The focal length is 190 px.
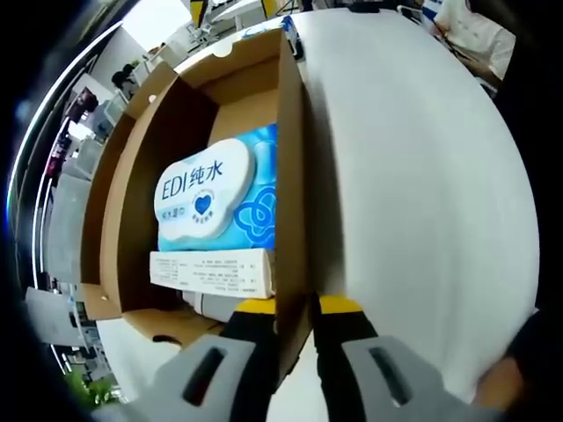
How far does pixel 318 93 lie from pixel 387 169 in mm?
130

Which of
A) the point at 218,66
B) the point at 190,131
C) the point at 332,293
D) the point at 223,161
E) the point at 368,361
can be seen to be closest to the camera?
the point at 368,361

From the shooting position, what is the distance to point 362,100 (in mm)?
178

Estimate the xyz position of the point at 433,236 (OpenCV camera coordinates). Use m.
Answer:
(0.125, 0.020, 0.129)

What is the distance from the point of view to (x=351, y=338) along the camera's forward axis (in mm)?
64

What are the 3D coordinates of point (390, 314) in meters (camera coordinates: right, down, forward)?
(0.083, 0.085, 0.125)

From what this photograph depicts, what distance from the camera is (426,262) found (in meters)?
0.126

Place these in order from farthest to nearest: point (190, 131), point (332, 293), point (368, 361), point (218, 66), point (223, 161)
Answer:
1. point (190, 131)
2. point (218, 66)
3. point (332, 293)
4. point (223, 161)
5. point (368, 361)

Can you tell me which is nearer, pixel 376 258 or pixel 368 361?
pixel 368 361

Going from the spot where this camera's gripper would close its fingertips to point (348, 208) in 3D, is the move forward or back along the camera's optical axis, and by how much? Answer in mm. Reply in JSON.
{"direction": "forward", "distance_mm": 32}

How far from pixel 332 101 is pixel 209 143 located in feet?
0.565

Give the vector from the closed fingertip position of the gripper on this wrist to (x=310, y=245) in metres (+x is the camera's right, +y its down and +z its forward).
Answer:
(0.019, -0.023, 0.033)

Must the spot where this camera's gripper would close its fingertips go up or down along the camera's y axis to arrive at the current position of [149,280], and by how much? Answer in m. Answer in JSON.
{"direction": "down", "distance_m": 0.023}

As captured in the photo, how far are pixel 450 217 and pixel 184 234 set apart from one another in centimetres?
22.7

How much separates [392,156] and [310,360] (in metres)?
0.209

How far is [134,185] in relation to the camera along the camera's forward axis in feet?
0.472

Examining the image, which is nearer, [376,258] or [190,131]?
[376,258]

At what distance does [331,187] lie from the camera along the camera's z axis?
0.541ft

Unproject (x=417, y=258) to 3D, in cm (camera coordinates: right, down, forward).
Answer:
(10.7, 3.8, 12.9)

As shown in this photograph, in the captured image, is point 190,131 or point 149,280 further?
point 190,131

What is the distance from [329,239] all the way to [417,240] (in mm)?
79

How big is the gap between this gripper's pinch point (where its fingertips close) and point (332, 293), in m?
0.044

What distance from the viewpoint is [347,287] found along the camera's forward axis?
0.464 feet

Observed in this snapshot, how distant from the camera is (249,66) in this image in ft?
0.581

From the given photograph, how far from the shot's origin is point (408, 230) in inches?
5.40

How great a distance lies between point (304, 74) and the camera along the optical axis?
0.213 metres

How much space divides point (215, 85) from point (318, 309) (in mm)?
291
